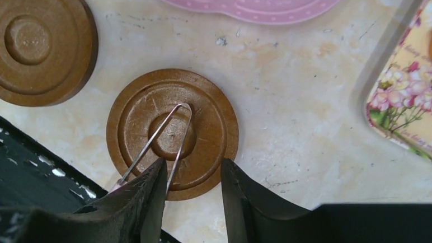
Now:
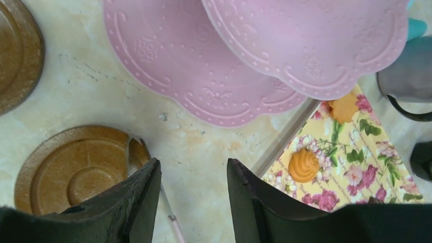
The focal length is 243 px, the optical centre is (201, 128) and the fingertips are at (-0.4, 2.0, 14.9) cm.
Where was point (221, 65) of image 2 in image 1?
out of view
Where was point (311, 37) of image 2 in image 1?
out of view
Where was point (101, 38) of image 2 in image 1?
out of view
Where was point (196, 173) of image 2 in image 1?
[282, 96]
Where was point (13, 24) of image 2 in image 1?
[62, 2]
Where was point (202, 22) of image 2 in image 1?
out of view
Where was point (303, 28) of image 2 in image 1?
out of view
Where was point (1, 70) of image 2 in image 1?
[68, 48]
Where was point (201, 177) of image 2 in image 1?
[289, 99]
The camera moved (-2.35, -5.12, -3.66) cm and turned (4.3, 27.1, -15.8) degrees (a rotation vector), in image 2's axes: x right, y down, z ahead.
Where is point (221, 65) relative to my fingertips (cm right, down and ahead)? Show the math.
In image 1: out of view, so can't triangulate
Depth ≈ 24.3 cm
Right of the camera = (x - centre x) × depth / focal length = (221 - 201) × 24.3 / 243 = 2.0 cm
Down from the camera = (y - centre y) × depth / focal length = (65 - 128) × 24.3 / 243 = -6.3 cm
From the fingertips = (right, down, depth) - fingertips = (2.0, -6.3, 24.3) - (-0.4, 2.0, 14.9) = (2.4, -8.3, 9.4) cm
Between the fingers? no
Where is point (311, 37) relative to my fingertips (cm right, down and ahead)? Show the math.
In image 1: out of view, so can't triangulate
Depth ≈ 15.8 cm
Right of the camera = (x - centre x) × depth / focal length = (311 - 201) × 15.8 / 243 = 7.2 cm
Down from the camera = (y - centre y) × depth / focal length = (37 - 128) × 15.8 / 243 = -5.9 cm
From the fingertips = (right, down, depth) - fingertips = (7.2, -5.9, 15.8) - (-0.4, 2.0, 14.9) = (7.6, -7.9, 0.9) cm
Between the fingers? no
